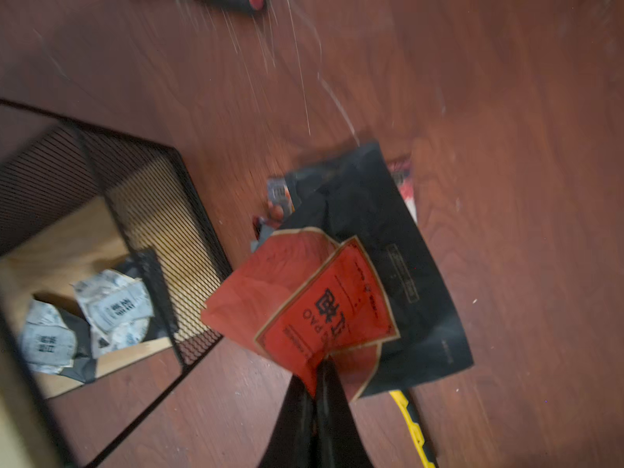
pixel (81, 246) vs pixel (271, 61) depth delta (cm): 4.6
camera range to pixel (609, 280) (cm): 19.5
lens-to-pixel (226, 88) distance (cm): 22.8
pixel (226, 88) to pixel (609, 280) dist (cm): 33.9
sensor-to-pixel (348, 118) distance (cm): 21.3
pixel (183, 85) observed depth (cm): 23.6
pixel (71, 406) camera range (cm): 30.6
